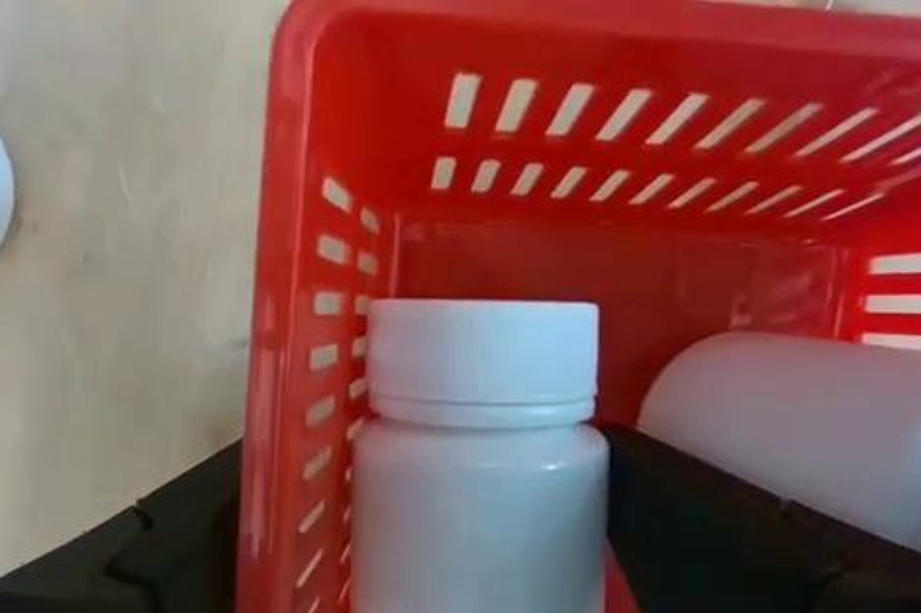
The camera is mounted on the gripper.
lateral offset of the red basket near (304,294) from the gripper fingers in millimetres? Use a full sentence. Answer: Measured sideways from the fingers, the position of the red basket is 21 mm to the left.
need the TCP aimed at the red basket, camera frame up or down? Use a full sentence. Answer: Per the wrist feed, pointing the jaws at the red basket needs a move up.
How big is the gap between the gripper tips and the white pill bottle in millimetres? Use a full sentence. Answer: The gap from the gripper tips to the white pill bottle is around 26 mm.
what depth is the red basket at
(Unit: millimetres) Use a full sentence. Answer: In this image, the depth of the red basket is roughly 70 mm.
